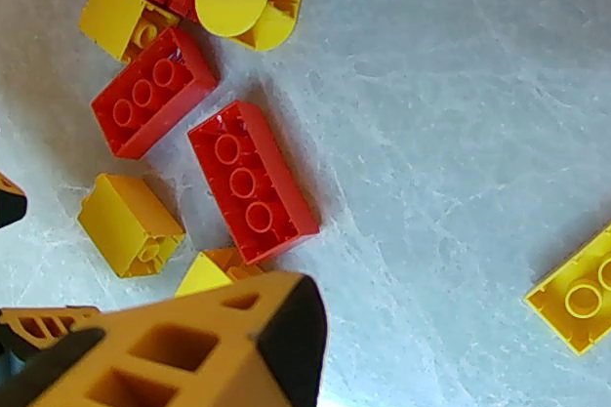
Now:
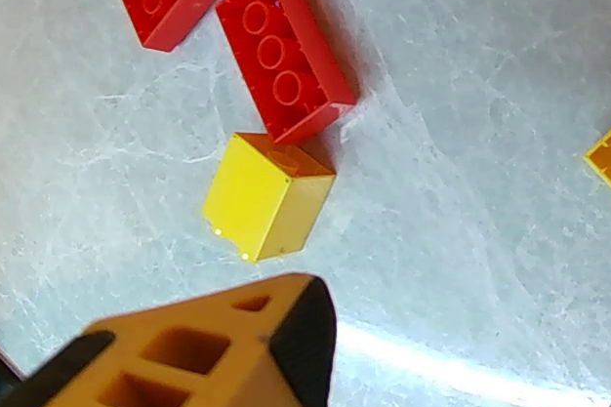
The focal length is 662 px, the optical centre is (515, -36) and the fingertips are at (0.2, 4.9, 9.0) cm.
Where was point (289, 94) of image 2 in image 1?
[261, 222]
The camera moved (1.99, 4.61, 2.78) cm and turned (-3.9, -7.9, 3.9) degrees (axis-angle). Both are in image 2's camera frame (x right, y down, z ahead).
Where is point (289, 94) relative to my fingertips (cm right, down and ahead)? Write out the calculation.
Match in image 1: (261, 222)
Lens distortion: too large to triangulate
Depth: about 22.9 cm
Right of the camera: about -8.4 cm
Down from the camera: about 4.8 cm
Offset = (right, down, depth) - fingertips = (-8.4, 4.8, 22.9) - (0.2, 4.9, 9.0) = (-8.6, -0.1, 13.9) cm
Between the fingers? no
